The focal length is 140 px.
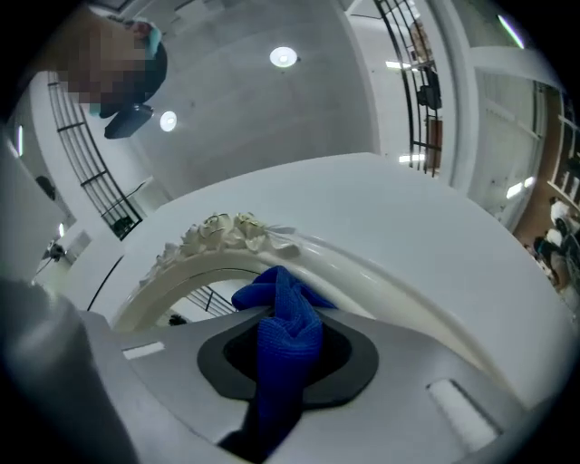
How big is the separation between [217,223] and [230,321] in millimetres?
149

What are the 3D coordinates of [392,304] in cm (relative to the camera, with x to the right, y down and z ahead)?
(6.1, 4.1, 6.4)

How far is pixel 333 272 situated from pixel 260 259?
7.5cm

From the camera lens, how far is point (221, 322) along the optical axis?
6.6 cm

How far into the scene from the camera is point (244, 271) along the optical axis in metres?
0.171

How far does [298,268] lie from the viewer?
11.0cm

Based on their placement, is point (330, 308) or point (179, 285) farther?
point (179, 285)

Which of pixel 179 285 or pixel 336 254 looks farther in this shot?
pixel 179 285

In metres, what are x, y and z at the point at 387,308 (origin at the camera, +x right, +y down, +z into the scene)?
(0.057, 0.043, 0.064)

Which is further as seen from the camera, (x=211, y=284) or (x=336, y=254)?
(x=211, y=284)

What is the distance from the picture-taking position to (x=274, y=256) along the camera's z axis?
0.423 feet

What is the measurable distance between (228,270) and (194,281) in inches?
3.15

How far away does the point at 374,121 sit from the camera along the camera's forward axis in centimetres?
246.8

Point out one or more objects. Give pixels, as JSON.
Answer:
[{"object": "cloth", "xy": [285, 331]}]

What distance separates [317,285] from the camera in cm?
9.5

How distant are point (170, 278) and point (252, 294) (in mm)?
190

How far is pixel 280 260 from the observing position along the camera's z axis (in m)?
0.123

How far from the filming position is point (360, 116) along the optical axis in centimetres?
246.4
